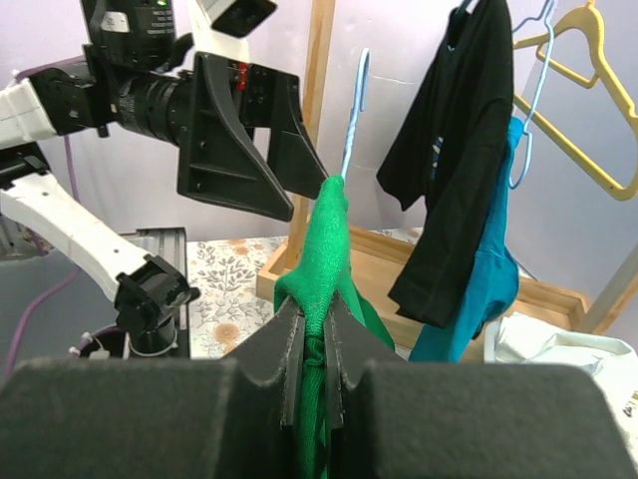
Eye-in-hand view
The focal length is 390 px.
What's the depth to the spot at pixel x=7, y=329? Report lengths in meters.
Roughly 0.574 m.
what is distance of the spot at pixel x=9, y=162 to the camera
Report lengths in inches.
About 19.1 in.
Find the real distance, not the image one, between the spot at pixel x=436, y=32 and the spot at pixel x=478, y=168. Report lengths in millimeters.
About 523 mm apart.
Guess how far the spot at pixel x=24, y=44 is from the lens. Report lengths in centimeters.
It's about 58.8 cm away.
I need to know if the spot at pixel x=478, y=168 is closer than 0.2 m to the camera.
no
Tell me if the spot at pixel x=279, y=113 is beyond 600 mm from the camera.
no
